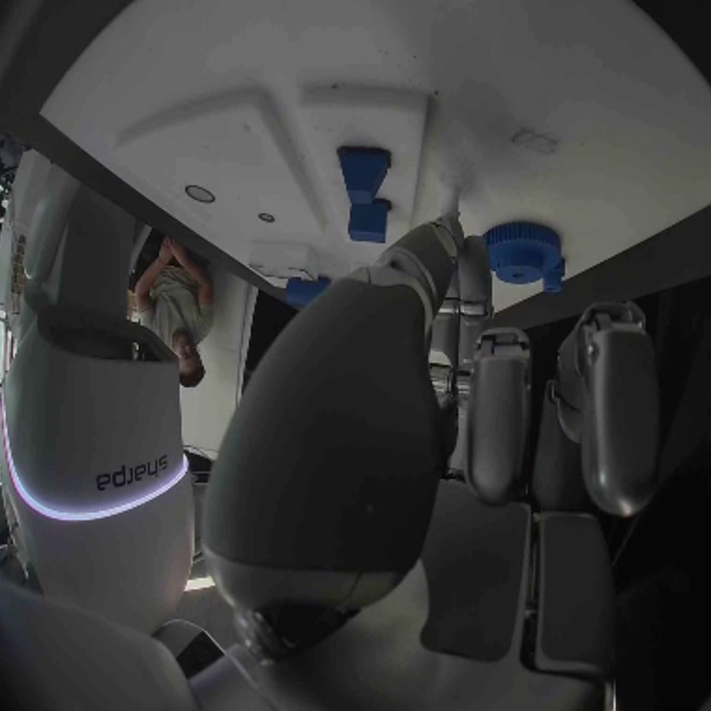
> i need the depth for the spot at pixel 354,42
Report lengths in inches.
2.2 inches or so.
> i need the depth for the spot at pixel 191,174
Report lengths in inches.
4.7 inches or so.
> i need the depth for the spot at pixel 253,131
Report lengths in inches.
3.5 inches or so.
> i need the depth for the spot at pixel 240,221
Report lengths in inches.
7.2 inches or so.
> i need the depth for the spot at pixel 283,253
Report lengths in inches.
9.2 inches or so.
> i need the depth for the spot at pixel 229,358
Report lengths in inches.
73.5 inches or so.
